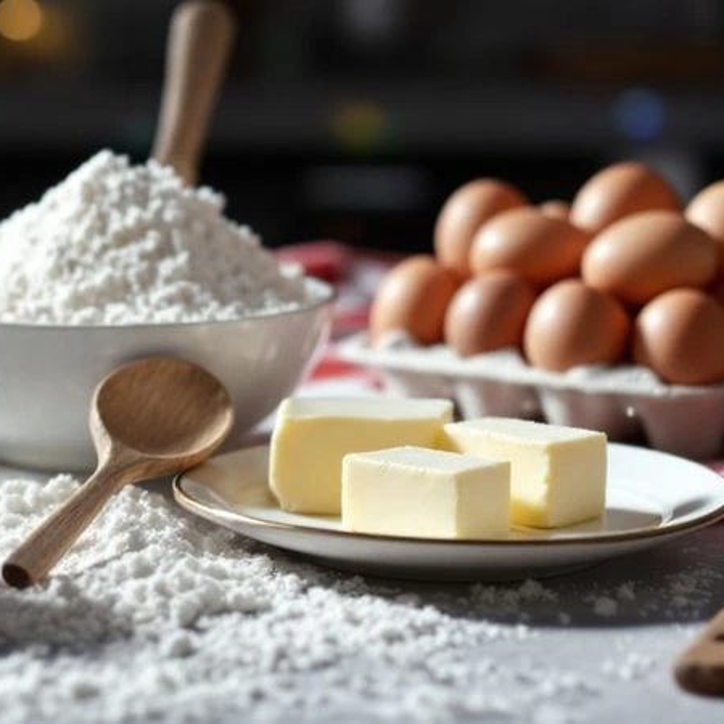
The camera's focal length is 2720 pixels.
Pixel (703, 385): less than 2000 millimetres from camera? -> yes
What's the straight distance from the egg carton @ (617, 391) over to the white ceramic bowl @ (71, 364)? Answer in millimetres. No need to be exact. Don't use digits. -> one hundred ninety-eight millimetres
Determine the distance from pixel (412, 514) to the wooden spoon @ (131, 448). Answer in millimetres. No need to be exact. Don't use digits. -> one hundred eighteen millimetres
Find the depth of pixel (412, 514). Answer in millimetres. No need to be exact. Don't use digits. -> eight hundred thirty-seven millimetres
